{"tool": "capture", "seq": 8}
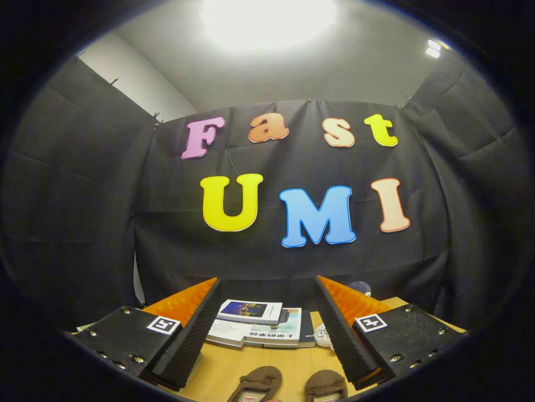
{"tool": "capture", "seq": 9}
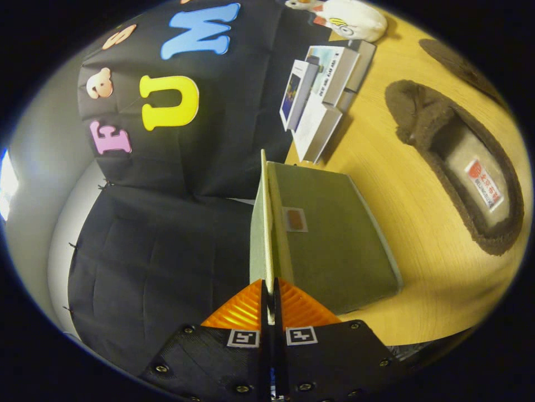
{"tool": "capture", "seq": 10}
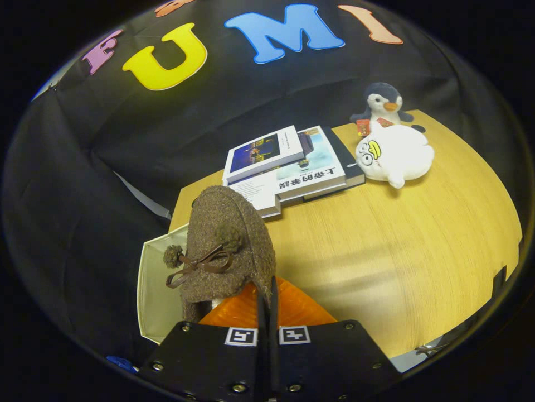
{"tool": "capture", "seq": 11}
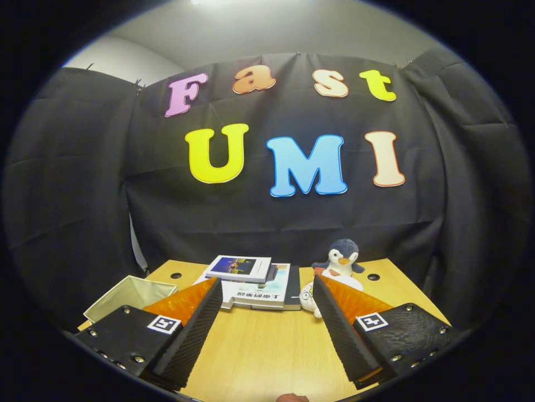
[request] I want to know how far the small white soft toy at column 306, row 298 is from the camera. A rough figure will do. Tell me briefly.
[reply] About 47 centimetres from the camera.
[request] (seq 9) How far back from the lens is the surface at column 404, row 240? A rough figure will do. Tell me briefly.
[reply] About 19 centimetres.
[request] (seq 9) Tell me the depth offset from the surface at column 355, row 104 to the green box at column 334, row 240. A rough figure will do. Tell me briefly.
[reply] Around -9 centimetres, I think.
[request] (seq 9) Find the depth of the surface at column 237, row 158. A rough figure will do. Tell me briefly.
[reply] I'd say 91 centimetres.
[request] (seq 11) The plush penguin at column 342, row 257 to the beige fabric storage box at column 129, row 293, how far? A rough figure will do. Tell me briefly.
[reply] Straight line: 69 centimetres.
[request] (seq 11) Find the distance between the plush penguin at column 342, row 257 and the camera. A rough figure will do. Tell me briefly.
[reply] Close to 52 centimetres.
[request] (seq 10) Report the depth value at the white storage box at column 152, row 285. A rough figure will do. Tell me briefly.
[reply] I'd say 31 centimetres.
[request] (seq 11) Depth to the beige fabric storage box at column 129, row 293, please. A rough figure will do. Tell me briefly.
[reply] 37 centimetres or so.
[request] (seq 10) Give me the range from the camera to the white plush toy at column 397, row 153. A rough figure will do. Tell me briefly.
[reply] 31 centimetres from the camera.
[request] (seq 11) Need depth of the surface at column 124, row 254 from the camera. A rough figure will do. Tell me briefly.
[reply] Looks like 81 centimetres.
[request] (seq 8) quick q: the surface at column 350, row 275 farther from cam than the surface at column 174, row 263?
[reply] No
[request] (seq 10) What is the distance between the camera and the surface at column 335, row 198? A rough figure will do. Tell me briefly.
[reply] Estimated at 42 centimetres.
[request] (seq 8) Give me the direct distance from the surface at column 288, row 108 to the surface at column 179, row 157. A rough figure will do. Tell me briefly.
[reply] Just about 78 centimetres.
